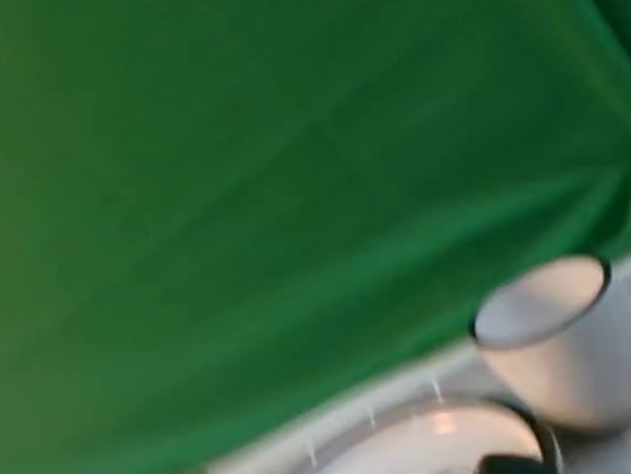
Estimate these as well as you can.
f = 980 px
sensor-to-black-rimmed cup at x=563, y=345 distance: 48.7 centimeters.
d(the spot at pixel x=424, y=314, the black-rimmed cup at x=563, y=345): 20.9 centimeters.
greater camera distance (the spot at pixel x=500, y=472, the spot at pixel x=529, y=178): The spot at pixel x=529, y=178.
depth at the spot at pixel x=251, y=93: 64.2 centimeters.
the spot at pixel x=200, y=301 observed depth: 69.4 centimeters.
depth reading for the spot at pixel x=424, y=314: 69.2 centimeters.
